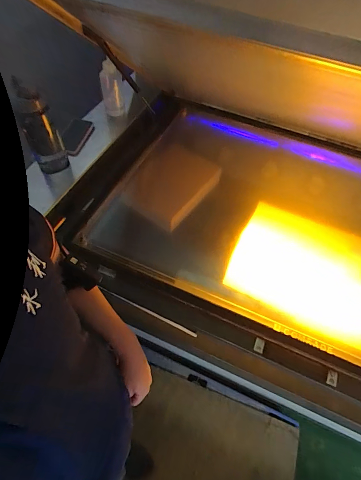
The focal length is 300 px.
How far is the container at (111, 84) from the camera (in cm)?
100.7
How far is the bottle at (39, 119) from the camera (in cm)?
82.0
